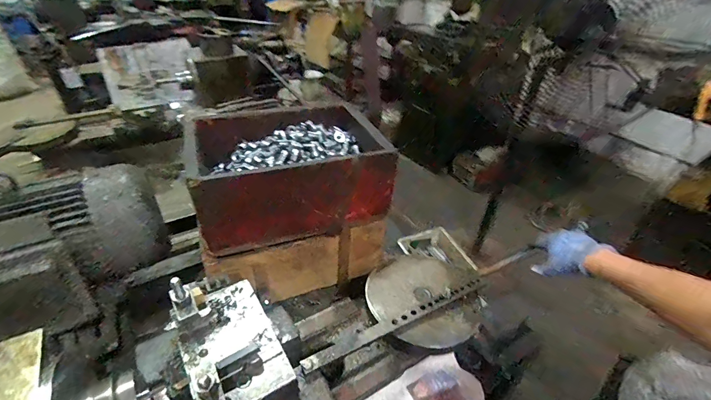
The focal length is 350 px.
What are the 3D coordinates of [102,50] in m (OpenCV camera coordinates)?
(-1.636, -0.960, 2.266)

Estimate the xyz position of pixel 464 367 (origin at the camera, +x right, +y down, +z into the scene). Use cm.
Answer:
(19.3, 29.9, 62.3)

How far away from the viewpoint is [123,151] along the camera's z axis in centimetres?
110.8

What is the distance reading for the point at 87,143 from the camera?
105.8cm

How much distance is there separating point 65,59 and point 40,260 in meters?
2.389

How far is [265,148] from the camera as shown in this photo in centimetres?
70.8

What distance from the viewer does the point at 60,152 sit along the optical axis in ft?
3.408

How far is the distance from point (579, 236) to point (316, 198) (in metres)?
0.467

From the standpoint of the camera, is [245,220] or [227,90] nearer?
[245,220]

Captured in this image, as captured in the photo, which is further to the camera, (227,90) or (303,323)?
(227,90)

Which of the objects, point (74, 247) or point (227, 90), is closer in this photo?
point (74, 247)

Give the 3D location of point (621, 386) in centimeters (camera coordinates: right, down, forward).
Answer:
(51.1, 36.0, 68.3)

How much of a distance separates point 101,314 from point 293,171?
1.298ft

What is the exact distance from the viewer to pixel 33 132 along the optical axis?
103.4 centimetres

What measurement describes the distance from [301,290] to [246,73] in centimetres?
88.0

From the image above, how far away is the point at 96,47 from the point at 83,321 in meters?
2.401

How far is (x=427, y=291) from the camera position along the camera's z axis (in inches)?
23.51

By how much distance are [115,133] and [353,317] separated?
0.969m

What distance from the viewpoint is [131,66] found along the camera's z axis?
2.398 metres

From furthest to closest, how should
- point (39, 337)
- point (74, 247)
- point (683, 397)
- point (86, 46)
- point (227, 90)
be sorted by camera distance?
point (86, 46), point (227, 90), point (683, 397), point (74, 247), point (39, 337)

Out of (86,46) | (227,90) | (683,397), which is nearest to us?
(683,397)

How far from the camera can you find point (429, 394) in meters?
0.566

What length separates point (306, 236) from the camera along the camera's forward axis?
662mm
